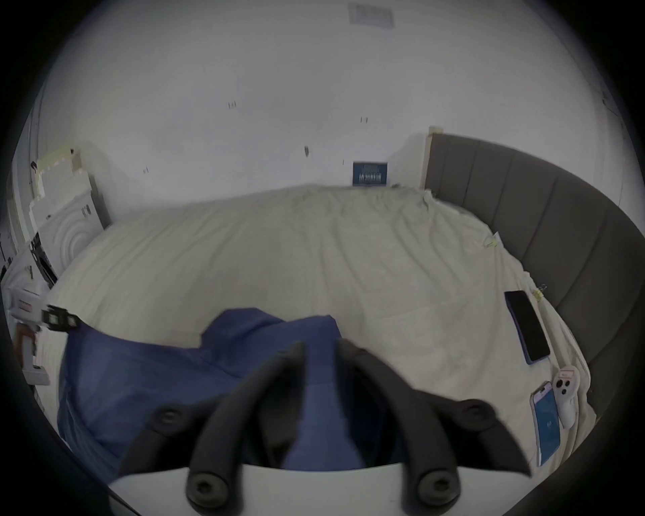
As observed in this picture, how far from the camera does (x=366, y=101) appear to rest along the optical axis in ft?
2.213

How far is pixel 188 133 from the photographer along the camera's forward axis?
26.66 inches

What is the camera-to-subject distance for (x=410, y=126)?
29.12 inches

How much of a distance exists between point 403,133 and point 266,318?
99.3 centimetres

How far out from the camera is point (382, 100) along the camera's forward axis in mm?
668

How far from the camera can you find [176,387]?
172 mm

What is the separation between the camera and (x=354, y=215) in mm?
564

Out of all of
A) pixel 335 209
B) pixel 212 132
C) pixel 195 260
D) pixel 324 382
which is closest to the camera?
pixel 324 382

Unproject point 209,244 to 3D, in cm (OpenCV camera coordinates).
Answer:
(-31.2, -3.8, 46.7)

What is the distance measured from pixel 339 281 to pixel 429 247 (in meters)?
0.242

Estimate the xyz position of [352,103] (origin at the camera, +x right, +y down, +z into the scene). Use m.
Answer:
(0.138, -0.710, 0.681)

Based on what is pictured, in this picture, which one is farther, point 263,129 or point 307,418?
point 263,129

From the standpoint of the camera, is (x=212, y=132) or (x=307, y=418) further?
(x=212, y=132)

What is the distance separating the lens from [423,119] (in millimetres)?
710

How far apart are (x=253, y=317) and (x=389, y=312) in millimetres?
213

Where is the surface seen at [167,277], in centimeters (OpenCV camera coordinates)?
(-37.5, 4.5, 35.9)

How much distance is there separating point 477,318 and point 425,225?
1.031 ft

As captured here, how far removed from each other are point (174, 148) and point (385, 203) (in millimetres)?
1092

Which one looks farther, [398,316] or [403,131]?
[403,131]

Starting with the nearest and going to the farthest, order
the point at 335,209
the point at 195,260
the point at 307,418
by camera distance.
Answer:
the point at 307,418
the point at 195,260
the point at 335,209

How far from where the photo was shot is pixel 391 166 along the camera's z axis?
0.866 metres

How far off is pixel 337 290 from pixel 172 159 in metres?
1.119

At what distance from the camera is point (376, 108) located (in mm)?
692
